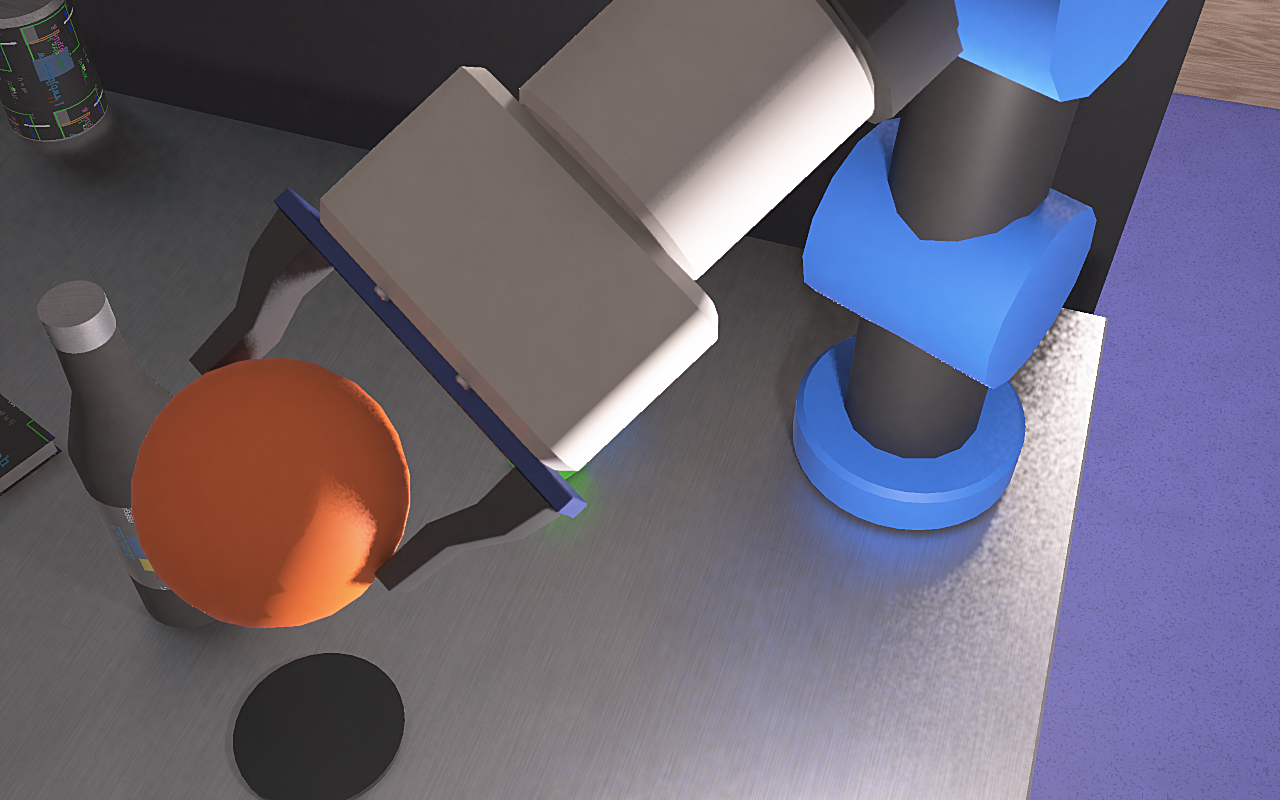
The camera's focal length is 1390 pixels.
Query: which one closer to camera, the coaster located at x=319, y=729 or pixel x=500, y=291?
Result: Pixel x=500, y=291.
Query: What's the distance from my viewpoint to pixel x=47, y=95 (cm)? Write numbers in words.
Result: One hundred three centimetres.
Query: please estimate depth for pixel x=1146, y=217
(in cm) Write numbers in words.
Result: Two hundred fifteen centimetres.
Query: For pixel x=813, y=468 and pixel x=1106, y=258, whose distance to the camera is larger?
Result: Pixel x=1106, y=258.
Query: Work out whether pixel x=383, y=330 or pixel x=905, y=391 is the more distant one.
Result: Pixel x=383, y=330.
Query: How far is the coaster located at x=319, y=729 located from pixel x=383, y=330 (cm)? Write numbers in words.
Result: Thirty centimetres.
